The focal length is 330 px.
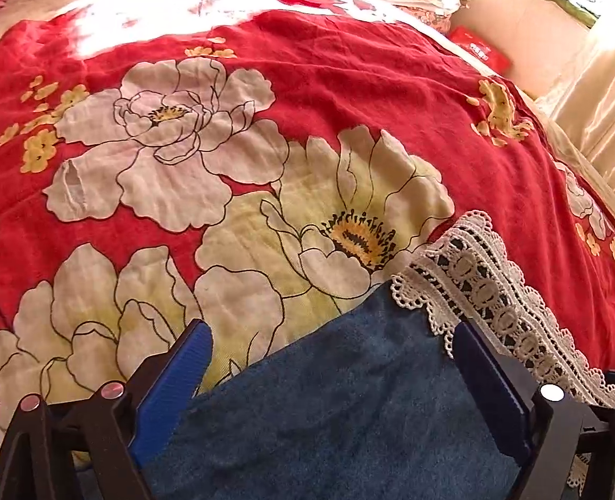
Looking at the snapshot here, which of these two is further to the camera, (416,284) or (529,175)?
(529,175)

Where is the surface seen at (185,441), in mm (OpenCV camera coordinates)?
(-46, 71, 101)

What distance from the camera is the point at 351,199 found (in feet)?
0.62

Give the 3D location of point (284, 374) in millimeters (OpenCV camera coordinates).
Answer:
(-9, 48, 120)

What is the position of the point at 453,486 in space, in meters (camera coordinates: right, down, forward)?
(0.062, 0.106, 0.106)

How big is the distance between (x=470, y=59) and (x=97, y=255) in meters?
0.48

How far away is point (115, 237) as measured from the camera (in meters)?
0.14

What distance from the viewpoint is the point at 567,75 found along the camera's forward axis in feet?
2.87

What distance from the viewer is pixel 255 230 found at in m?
0.17

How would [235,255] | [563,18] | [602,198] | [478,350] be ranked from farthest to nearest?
[563,18]
[602,198]
[235,255]
[478,350]

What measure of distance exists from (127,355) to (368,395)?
4.06 inches

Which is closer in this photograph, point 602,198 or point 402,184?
point 402,184

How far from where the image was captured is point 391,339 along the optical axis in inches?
5.18

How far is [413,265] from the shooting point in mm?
144

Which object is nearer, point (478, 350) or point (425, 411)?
point (478, 350)

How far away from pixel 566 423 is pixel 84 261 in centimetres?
19.2

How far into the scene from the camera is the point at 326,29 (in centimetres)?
28.0

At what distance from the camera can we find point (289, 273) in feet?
0.53

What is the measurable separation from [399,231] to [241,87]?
152 millimetres

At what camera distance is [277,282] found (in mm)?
158

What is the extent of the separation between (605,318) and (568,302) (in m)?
0.05

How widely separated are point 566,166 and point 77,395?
0.46 metres

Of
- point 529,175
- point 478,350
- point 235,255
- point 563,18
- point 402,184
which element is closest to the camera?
point 478,350
